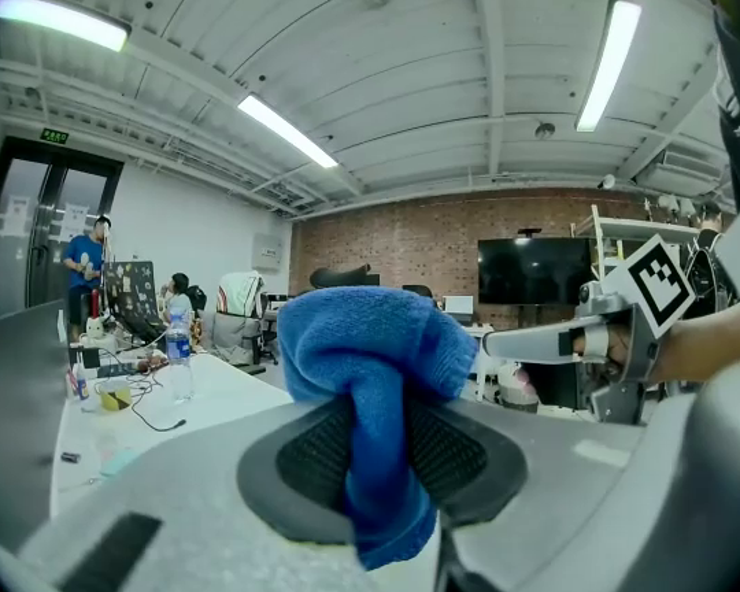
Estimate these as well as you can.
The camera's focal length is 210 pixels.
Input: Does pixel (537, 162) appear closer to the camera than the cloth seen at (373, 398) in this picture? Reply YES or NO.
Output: NO
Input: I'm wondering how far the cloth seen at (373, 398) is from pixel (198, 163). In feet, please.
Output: around 12 feet
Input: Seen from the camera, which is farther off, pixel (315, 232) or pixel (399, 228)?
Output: pixel (315, 232)
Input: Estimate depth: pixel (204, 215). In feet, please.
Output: around 8 feet
